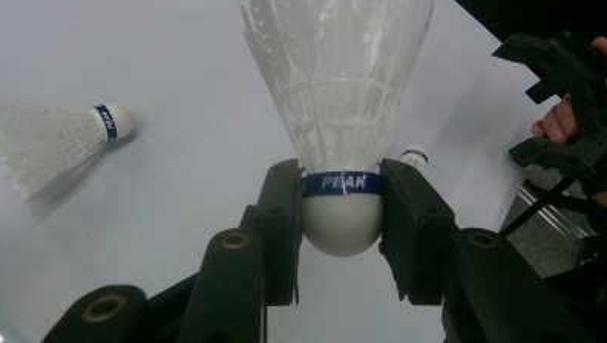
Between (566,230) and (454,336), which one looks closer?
(454,336)

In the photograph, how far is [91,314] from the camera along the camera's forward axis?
53 millimetres

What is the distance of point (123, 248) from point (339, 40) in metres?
0.21

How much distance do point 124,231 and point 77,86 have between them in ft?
0.39

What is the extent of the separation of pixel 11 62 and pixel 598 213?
558mm

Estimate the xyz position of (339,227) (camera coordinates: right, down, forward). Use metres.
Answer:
(0.010, 0.015, 0.089)

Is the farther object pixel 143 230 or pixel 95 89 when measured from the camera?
pixel 95 89

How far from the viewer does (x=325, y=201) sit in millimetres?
90

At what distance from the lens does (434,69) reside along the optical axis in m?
0.38

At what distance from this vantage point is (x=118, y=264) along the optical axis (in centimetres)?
22.1

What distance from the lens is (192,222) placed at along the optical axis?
244mm

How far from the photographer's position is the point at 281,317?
240mm

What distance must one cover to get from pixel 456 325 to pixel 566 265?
5.289 feet

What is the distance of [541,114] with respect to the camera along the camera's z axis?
41.3 cm

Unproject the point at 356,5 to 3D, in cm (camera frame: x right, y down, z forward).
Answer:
(1.3, -4.1, 8.2)

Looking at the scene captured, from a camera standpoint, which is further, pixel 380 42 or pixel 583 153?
pixel 583 153

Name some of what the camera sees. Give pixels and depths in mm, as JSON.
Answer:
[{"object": "feather shuttlecock", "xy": [339, 98], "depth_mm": 87}]

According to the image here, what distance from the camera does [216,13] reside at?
31.5 cm
